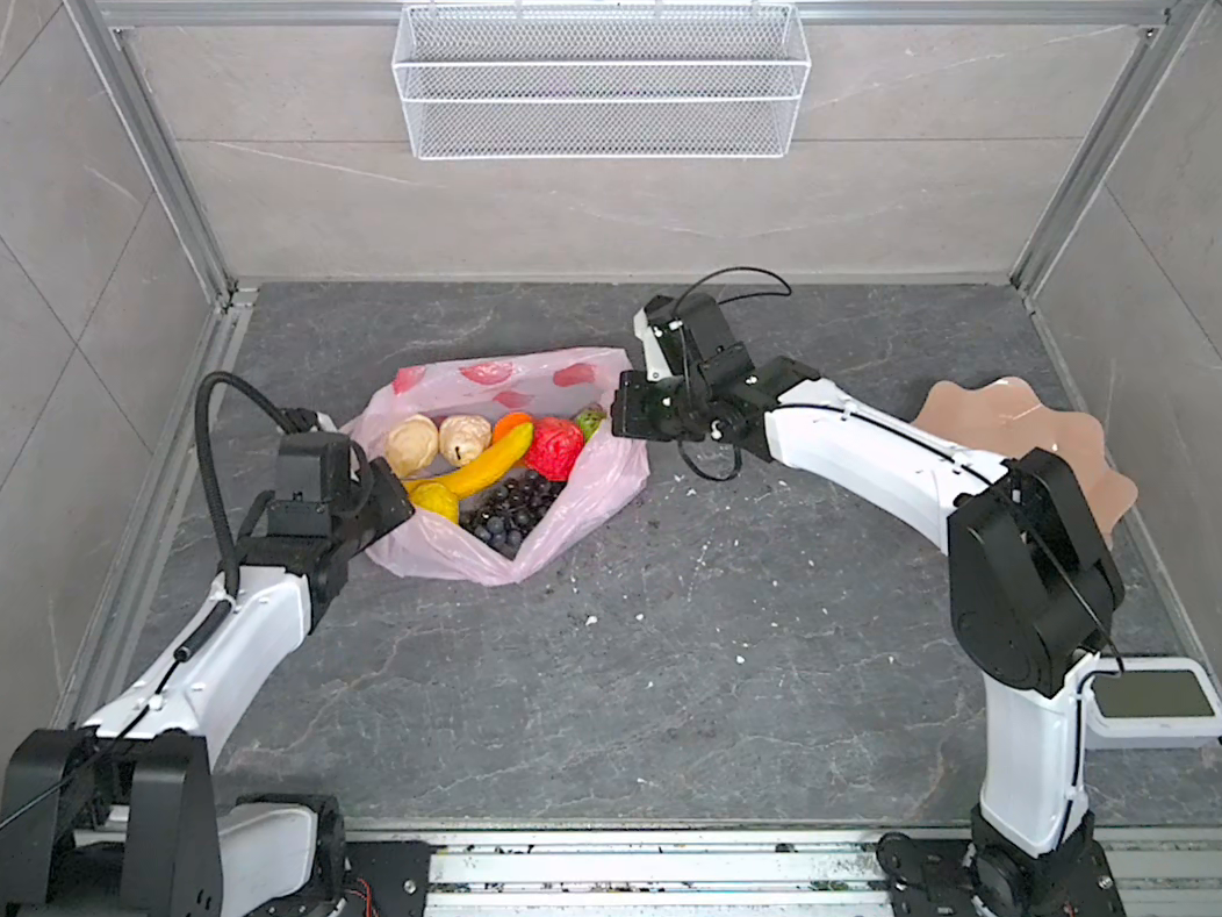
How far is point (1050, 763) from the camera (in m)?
0.583
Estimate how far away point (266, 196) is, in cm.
115.6
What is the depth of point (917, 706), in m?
0.855
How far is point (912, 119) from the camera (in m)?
1.067
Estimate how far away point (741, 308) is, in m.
1.207
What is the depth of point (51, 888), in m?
0.419
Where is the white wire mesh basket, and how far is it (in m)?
(514, 99), 0.952 m
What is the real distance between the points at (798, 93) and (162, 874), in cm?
83.6
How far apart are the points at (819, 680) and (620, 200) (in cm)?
64.8
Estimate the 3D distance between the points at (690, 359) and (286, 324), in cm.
68.6
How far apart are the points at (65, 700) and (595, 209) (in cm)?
84.9
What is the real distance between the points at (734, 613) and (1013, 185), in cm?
69.6
